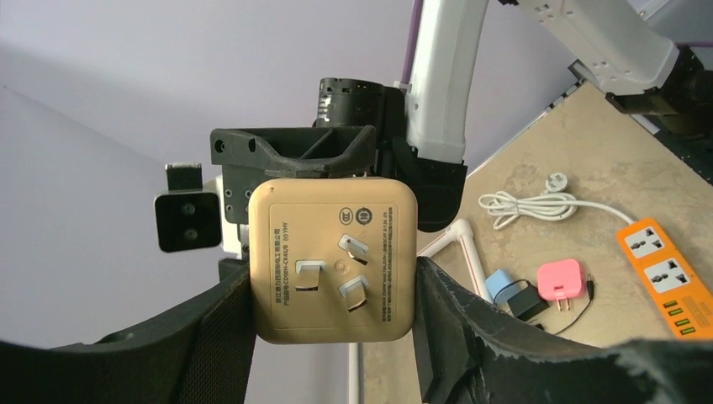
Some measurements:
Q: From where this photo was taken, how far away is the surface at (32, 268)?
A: I'd estimate 616 mm.
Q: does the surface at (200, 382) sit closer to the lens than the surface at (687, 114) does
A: yes
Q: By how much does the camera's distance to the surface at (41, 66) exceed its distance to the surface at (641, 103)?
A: Roughly 281 mm farther from the camera.
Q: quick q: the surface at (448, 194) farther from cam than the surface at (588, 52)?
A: no
